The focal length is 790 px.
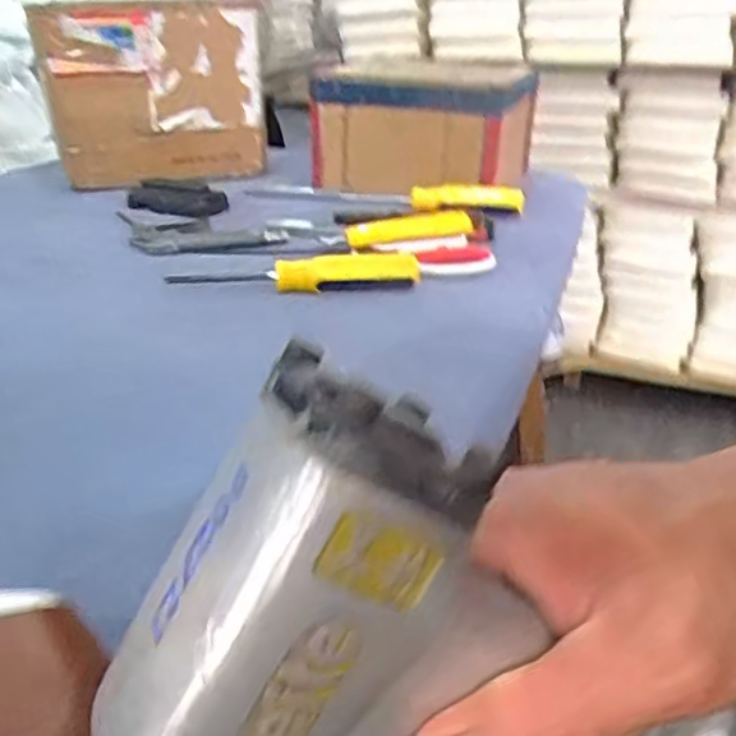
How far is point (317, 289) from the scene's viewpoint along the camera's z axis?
0.62 metres

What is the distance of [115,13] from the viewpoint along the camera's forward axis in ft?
2.73

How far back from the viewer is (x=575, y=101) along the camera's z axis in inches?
66.31

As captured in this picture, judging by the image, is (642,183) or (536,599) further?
(642,183)

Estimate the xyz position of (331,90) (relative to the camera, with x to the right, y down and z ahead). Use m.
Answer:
(-0.038, -0.287, 0.818)

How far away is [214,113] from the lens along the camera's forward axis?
0.92 m

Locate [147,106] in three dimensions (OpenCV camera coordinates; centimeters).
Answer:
(-25.0, -29.6, 88.9)

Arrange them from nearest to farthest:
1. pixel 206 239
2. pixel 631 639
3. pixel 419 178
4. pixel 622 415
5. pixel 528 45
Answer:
pixel 631 639 < pixel 206 239 < pixel 419 178 < pixel 528 45 < pixel 622 415

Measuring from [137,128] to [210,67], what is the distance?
0.11 m

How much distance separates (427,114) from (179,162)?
294 mm

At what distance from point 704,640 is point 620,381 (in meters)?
1.93

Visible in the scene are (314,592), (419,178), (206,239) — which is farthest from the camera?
(419,178)

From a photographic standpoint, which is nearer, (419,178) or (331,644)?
(331,644)

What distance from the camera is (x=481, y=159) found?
854mm

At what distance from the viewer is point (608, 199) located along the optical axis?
6.057 ft

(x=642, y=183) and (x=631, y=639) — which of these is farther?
(x=642, y=183)

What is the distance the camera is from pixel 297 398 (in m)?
0.15

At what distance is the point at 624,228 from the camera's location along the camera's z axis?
6.099ft

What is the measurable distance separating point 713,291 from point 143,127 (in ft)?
4.63

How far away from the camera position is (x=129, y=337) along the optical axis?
575 mm

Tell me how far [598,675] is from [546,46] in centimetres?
167.2

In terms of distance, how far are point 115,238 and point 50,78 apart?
0.21 m

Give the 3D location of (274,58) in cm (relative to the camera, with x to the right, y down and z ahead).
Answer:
(-28.6, -94.2, 240.0)
